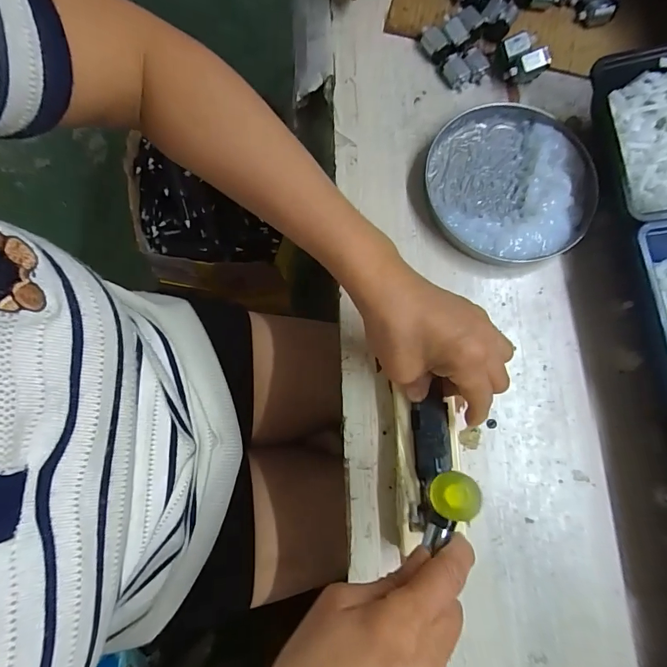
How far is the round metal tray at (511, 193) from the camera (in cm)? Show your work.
Endpoints: (424, 185), (599, 186)
Physical size: about 15.0 cm
Size in pixels = sqrt((599 - 424)^2 + (186 - 185)^2) = 175 px
Focal length: about 400 px
Distance from the camera = focal length * physical size / size in pixels = 400 * 15.0 / 175 = 34.3 cm
